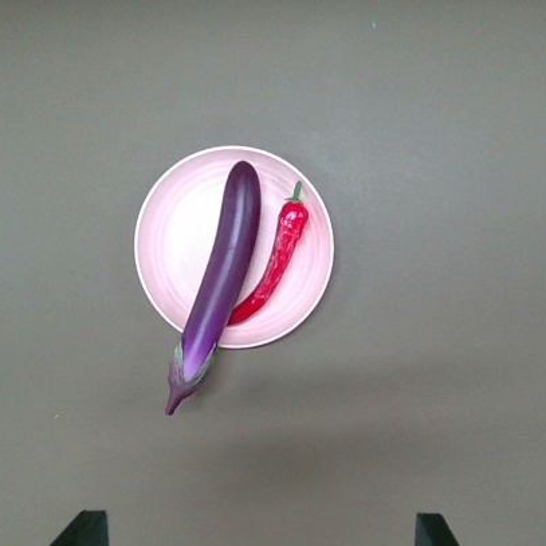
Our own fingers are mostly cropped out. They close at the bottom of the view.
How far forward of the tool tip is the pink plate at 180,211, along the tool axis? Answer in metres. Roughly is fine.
0.38 metres
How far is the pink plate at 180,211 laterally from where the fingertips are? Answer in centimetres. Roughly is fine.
11 centimetres left
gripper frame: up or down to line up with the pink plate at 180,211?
up
